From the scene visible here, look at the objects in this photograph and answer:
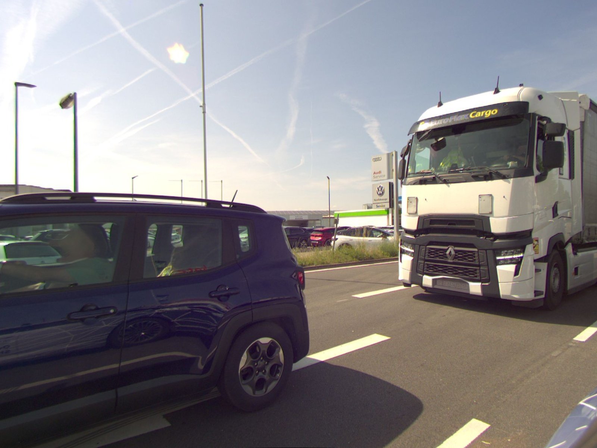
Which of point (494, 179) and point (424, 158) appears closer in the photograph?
point (494, 179)

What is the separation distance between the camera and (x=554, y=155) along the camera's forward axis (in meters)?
5.78

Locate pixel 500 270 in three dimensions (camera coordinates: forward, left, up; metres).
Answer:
(5.89, -3.18, -0.70)

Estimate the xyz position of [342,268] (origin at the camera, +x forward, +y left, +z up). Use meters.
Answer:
(11.78, -1.39, -1.34)

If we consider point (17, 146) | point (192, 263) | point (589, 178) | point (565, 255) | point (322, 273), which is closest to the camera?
point (192, 263)

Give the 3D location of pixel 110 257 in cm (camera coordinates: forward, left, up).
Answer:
(253, 129, -22)

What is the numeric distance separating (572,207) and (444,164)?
95.2 inches

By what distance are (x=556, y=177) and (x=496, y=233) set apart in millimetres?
1458

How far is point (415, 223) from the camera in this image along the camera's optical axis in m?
7.13

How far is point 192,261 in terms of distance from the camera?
375 centimetres

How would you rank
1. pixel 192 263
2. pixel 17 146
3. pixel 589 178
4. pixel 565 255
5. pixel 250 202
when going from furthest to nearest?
1. pixel 17 146
2. pixel 589 178
3. pixel 565 255
4. pixel 192 263
5. pixel 250 202

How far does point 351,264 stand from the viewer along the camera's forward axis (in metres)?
12.7

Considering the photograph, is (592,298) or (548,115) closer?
(548,115)

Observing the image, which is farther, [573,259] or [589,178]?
[589,178]

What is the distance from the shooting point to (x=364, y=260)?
1321 cm

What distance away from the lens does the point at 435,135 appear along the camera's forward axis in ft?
23.9

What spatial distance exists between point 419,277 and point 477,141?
312 cm

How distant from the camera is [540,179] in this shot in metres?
5.83

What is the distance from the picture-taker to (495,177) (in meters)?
6.04

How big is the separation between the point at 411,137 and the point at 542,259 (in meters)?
3.17

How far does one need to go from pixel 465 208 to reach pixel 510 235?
31.4 inches

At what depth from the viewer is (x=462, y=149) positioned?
844 cm

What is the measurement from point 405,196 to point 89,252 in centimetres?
597
